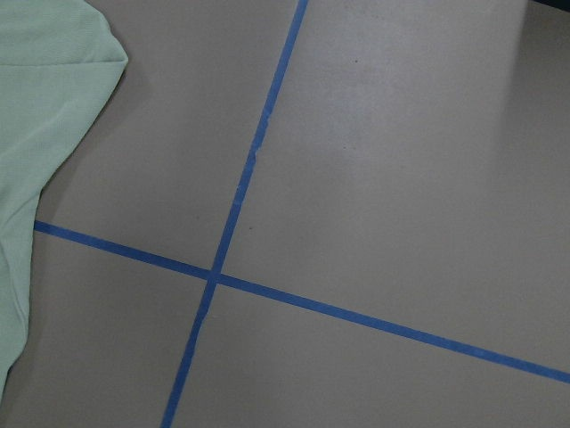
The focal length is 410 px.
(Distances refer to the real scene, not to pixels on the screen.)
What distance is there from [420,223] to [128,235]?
0.976 feet

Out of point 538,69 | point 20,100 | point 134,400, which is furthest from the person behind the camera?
point 538,69

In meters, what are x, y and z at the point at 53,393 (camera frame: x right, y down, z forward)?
(-0.218, 0.170, 0.385)

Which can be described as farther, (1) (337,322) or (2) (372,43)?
(2) (372,43)

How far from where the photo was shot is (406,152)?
17.26 inches

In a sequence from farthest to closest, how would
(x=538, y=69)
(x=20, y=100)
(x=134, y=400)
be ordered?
(x=538, y=69), (x=20, y=100), (x=134, y=400)

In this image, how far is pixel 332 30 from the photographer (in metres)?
0.45

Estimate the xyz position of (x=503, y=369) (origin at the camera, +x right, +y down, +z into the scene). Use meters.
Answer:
(0.220, 0.159, 0.415)

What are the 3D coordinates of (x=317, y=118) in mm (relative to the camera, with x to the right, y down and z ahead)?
(33, -100, 438)

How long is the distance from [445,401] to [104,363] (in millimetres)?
334

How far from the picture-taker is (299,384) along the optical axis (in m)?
0.40

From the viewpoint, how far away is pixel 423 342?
413 millimetres

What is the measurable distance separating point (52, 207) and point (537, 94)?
528mm

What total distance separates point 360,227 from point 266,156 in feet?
0.40

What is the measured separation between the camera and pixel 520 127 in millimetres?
450

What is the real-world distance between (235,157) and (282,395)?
24.1 centimetres

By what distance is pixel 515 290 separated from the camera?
0.43 meters

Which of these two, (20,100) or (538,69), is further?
(538,69)

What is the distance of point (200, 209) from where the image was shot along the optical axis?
0.42 meters

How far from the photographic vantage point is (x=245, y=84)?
1.436 ft

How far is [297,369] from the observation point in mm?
402

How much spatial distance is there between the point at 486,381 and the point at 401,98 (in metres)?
0.30

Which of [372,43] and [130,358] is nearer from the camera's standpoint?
[130,358]
